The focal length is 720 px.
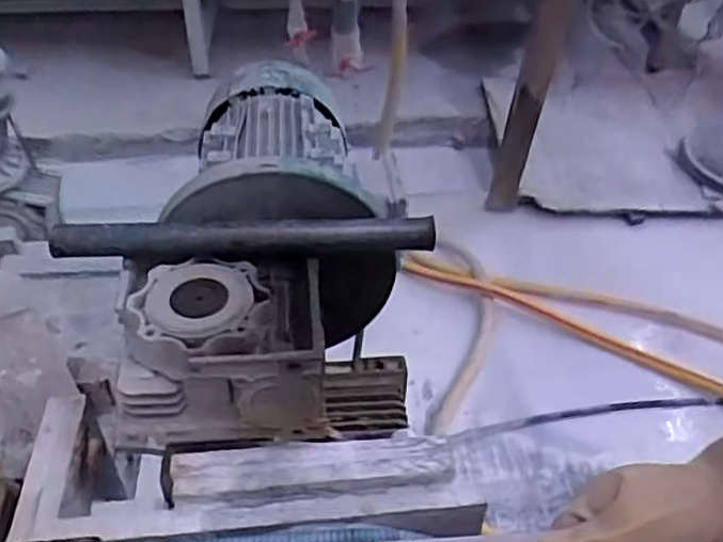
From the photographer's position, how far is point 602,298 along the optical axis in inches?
71.92

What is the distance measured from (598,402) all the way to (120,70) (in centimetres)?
180.8

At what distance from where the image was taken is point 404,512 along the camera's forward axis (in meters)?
0.503

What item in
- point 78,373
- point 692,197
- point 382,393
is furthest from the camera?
point 692,197

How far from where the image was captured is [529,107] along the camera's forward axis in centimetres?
174.3

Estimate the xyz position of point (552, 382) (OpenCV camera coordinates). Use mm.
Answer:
(433, 254, 1641)

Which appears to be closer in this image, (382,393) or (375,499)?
(375,499)

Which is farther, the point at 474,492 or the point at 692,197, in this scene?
the point at 692,197

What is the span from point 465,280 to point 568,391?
13.57 inches

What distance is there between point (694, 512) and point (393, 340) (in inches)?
43.82

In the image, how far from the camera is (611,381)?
1.672m

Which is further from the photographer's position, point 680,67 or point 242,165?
point 680,67

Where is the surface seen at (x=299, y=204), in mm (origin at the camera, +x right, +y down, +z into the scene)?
(-45, -48, 522)

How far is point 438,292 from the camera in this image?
163.9cm

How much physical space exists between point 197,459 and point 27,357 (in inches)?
11.54

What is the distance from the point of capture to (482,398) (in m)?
1.540

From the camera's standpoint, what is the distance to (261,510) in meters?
0.494

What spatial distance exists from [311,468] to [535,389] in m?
1.207

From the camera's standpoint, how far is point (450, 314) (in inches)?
64.21

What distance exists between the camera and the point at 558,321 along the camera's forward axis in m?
1.766

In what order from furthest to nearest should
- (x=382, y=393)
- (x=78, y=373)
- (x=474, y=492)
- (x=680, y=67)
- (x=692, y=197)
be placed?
(x=680, y=67), (x=692, y=197), (x=474, y=492), (x=78, y=373), (x=382, y=393)

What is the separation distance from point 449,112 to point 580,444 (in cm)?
158.4

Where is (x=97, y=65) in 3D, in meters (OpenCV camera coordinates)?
(-0.873, -0.680, 2.367)
